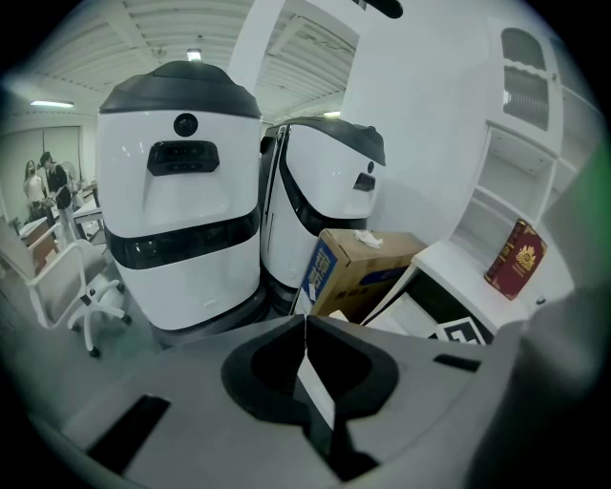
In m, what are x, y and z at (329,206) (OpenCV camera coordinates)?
(0.105, -0.152, 0.578)

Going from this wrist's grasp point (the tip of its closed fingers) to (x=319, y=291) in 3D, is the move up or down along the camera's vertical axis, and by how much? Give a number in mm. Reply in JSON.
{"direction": "down", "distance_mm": 109}

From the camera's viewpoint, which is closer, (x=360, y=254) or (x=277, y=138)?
(x=360, y=254)

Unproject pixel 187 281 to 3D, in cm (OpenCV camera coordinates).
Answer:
(-37.4, 12.1, 38.1)

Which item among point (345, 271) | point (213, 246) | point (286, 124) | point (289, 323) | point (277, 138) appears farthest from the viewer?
point (277, 138)

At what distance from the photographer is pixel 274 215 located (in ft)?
2.301

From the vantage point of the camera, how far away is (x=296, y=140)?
0.532 metres

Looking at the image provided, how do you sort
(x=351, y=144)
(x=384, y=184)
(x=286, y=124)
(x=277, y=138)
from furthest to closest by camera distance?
(x=384, y=184), (x=277, y=138), (x=286, y=124), (x=351, y=144)

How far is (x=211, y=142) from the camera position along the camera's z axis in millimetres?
269

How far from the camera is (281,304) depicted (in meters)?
0.829

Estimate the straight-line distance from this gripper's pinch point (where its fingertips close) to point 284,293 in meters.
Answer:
0.740

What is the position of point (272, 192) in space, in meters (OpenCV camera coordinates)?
(-0.159, -0.256, 0.690)

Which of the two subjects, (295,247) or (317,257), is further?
(295,247)

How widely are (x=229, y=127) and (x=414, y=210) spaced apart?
0.954 meters

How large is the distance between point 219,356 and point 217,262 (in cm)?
46.0

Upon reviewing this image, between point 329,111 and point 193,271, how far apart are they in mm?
4830

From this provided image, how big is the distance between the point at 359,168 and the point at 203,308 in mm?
844

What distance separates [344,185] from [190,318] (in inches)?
32.29

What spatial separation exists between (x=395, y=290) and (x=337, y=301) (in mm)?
211

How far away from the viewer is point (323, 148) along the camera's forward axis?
0.480 m

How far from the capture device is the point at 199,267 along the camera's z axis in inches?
15.51

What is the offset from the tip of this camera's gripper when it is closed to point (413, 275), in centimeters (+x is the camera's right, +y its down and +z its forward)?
(26.2, 2.6, 19.2)

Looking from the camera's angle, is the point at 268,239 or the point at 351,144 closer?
the point at 351,144

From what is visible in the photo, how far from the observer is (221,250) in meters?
0.432

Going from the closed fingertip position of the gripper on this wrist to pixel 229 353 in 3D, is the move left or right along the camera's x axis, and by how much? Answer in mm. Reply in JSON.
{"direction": "left", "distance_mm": 44}

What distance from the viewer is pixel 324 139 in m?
0.466

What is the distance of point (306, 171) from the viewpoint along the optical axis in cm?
54.1
